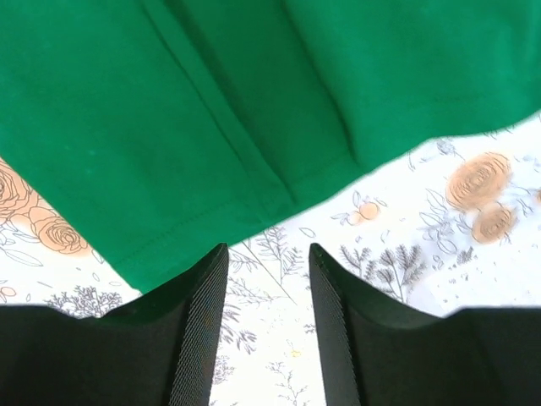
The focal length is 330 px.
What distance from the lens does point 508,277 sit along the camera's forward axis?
0.796 ft

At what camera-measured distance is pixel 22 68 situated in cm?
13.8

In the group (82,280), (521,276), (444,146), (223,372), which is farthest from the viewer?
(223,372)

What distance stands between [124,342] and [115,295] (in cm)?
19.1

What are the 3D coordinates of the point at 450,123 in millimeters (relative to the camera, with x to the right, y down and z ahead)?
(90, -42, 165)

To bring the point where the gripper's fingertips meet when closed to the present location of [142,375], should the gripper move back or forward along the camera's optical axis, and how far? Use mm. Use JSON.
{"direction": "back", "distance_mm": 91}

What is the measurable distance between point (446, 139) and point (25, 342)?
195mm

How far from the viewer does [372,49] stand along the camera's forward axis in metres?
0.144

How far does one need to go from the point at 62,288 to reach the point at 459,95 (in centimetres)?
25.0

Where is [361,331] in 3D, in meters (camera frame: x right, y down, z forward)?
(0.017, 0.023, 0.062)

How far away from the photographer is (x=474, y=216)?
0.687 feet

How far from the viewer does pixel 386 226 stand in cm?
20.6

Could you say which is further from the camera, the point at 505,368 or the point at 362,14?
the point at 362,14

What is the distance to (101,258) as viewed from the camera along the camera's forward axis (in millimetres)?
198

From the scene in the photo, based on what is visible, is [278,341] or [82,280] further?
[278,341]

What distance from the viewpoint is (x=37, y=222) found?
0.592 ft

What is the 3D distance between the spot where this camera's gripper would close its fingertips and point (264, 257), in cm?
6.3

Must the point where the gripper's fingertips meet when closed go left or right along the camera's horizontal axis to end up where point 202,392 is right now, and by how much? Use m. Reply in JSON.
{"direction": "left", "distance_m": 0.018}

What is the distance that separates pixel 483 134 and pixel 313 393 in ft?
0.871

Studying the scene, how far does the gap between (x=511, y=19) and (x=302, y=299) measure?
19.1 cm

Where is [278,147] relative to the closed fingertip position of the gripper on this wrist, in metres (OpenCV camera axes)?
(0.005, -0.049, 0.020)

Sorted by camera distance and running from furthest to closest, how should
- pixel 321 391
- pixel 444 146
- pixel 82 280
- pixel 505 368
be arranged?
pixel 321 391 → pixel 82 280 → pixel 444 146 → pixel 505 368

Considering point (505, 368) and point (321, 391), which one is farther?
point (321, 391)

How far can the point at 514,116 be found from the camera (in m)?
0.159

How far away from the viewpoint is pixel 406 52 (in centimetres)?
14.6

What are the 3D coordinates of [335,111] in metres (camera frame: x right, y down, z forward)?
(0.031, -0.047, 0.162)
